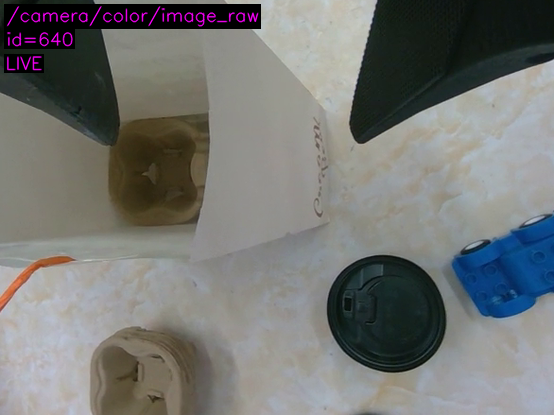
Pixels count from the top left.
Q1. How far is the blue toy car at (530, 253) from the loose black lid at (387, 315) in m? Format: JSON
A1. {"answer_m": 0.117}

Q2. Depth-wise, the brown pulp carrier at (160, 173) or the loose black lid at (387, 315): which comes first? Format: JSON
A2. {"answer": "loose black lid"}

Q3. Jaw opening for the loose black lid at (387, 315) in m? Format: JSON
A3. {"answer_m": 0.093}

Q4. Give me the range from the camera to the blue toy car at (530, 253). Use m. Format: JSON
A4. {"answer_m": 0.306}

